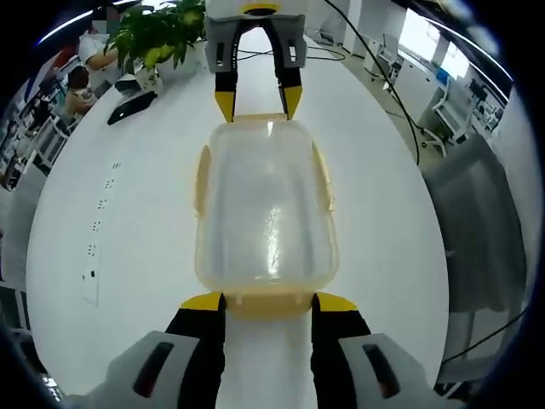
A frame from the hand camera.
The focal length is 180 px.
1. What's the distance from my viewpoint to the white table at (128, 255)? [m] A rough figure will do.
0.19 m
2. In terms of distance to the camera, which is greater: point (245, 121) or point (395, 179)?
Point (395, 179)
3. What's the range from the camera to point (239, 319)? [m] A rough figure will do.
0.16 m
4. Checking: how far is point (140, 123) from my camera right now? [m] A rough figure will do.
0.30 m
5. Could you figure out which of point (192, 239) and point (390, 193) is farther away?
Point (390, 193)
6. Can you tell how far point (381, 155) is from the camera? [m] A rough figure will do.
0.26 m
